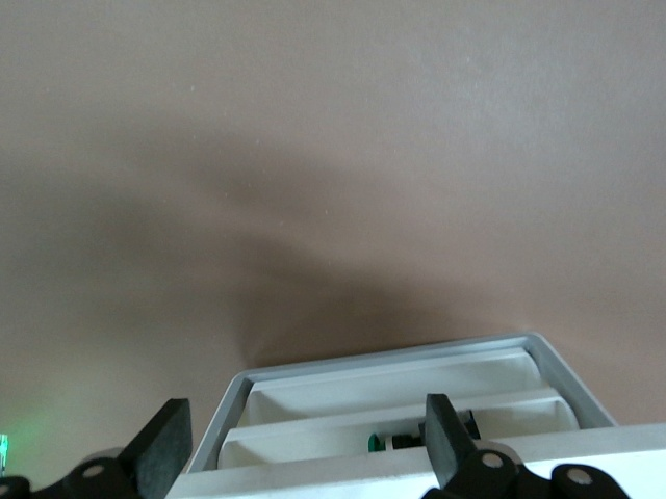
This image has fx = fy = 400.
Operator: Depth reading at the spot at (98, 317), in millimetres?
Robot: approx. 389 mm
Operator: Looking at this photo, what's the depth of the spot at (619, 79), in millimetres?
Robot: approx. 286 mm
Operator: What depth would a depth sensor at the camera report for the spot at (500, 161), in millimetres?
Robot: approx. 311 mm
